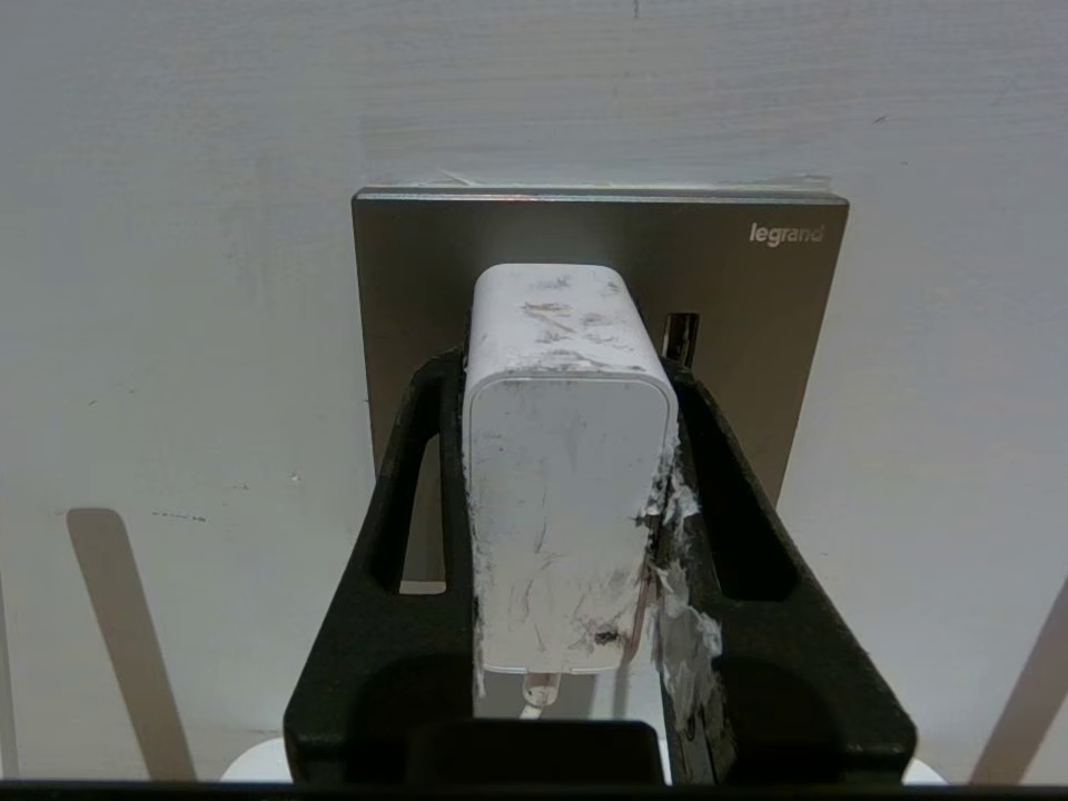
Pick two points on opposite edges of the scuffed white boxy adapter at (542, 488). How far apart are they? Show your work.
Physical size ≈ 2.7 cm
Edge pixels: (466, 488), (658, 488)
Size in the image = 658 - 466 = 192 px
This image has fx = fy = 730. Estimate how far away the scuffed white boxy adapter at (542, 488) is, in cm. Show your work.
Depth = focal length × physical size / size in the image = 730 × 2.7 / 192 = 10.3 cm
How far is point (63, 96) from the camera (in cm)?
13.4
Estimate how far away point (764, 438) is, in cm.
15.6
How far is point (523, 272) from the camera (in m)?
0.132
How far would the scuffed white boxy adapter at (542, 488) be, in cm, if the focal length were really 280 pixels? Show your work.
Depth = focal length × physical size / size in the image = 280 × 2.7 / 192 = 3.9 cm
